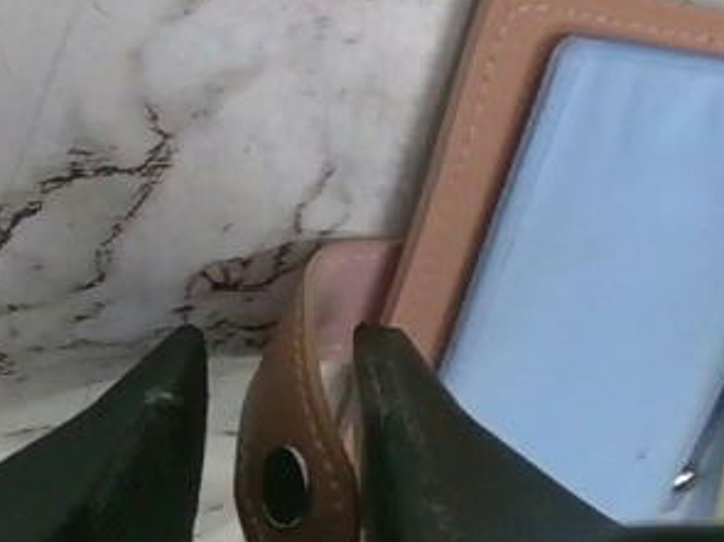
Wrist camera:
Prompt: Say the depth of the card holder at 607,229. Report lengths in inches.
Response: 6.4 in

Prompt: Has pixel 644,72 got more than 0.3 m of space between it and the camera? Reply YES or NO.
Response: NO

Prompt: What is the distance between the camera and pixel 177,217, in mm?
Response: 143 mm

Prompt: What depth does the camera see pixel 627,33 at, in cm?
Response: 14.8 cm

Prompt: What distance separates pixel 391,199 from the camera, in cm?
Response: 15.4 cm

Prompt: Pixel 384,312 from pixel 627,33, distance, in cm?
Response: 5.4 cm

